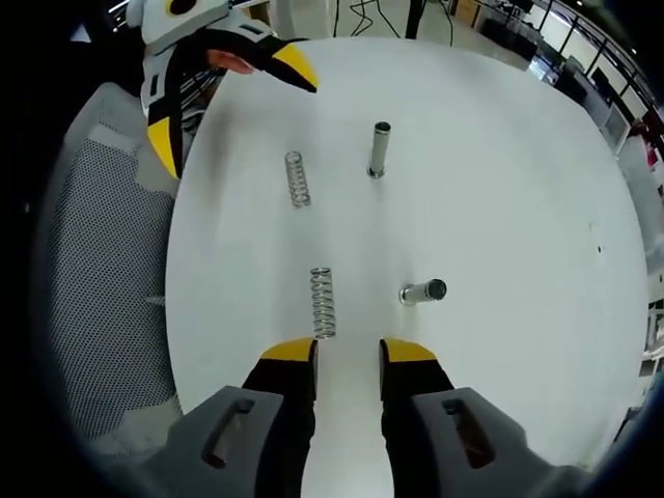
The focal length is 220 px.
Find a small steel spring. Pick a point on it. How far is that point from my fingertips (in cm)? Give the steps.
Where the fingertips would meet: at (346, 346), depth ≈ 12.5 cm
Small steel spring: at (322, 275), depth ≈ 16.5 cm
Ahead = object depth − fingertip depth = 16.5 − 12.5 = 4.0 cm
Right of the fingertips ≈ -1.7 cm
Down from the fingertips ≈ -3.9 cm
Total distance = √(ahead² + right² + down²) = √(4.0² + (-1.7)² + (-3.9)²) = 5.8 cm
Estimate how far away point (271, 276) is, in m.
0.167
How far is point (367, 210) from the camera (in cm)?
17.9
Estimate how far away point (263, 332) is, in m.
0.154
